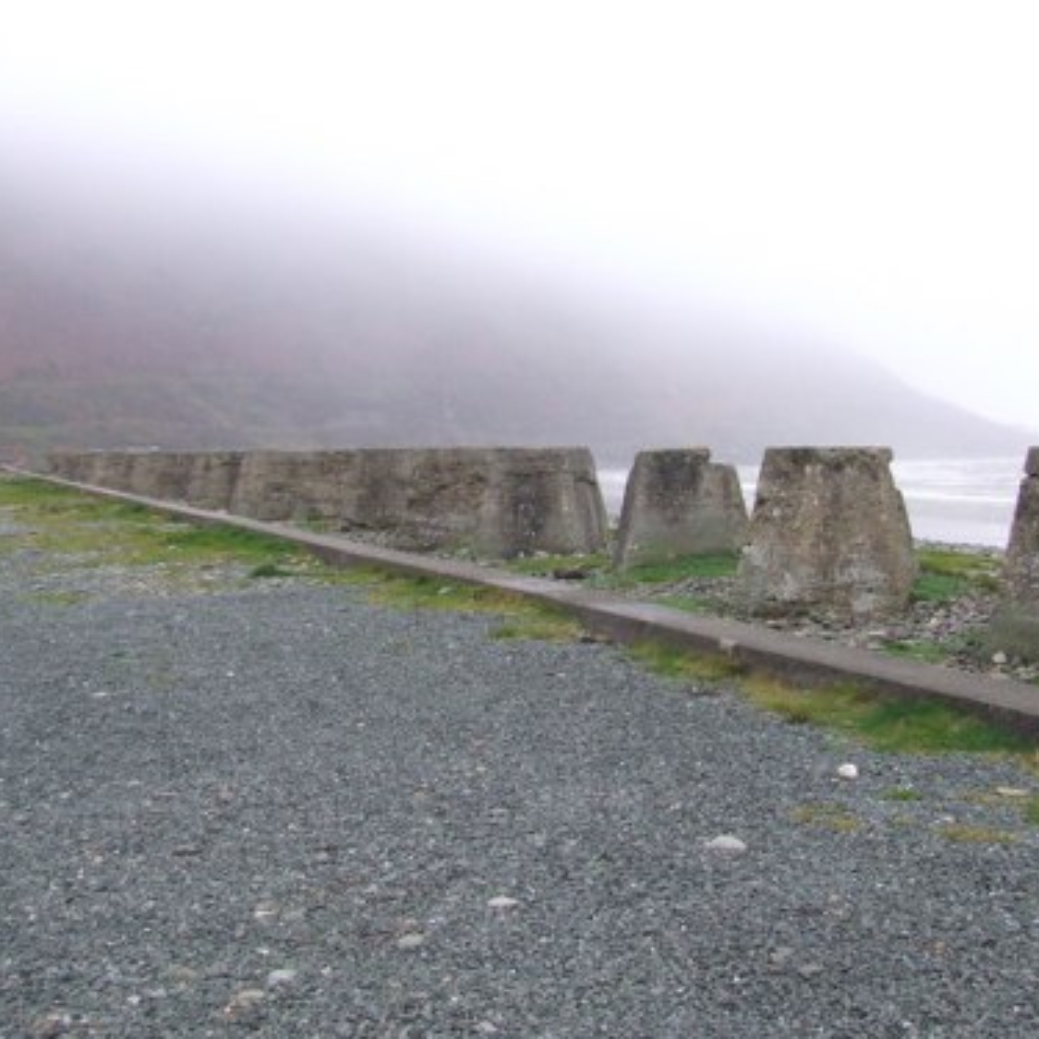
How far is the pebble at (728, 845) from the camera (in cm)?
435.5
